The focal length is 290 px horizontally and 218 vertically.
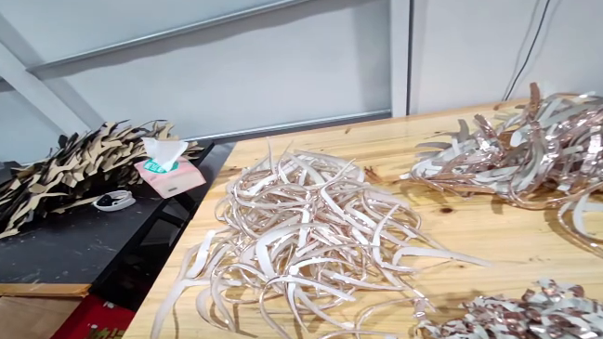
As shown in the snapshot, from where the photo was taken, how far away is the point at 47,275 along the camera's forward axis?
0.431m

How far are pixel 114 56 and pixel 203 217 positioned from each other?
2.014 feet

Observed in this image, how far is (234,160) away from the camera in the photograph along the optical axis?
72.8 centimetres

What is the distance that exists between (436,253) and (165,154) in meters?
0.534

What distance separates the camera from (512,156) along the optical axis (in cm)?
47.1

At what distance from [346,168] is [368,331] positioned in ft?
0.913

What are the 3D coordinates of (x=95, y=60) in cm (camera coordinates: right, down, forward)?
(-49.7, -32.9, 84.1)

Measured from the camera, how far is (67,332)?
20.16 inches

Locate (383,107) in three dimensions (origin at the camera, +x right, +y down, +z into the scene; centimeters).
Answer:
(20.2, -19.0, 81.6)

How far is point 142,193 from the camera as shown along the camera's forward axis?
0.642m

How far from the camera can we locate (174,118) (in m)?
0.854

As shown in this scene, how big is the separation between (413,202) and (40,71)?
38.53 inches

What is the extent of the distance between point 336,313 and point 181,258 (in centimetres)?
26.7

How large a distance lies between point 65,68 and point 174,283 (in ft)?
2.675

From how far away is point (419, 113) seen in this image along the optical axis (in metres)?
0.792

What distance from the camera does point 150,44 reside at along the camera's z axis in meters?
0.820

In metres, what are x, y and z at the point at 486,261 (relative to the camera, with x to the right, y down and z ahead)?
(0.220, 0.143, 0.319)

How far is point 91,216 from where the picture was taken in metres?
0.597
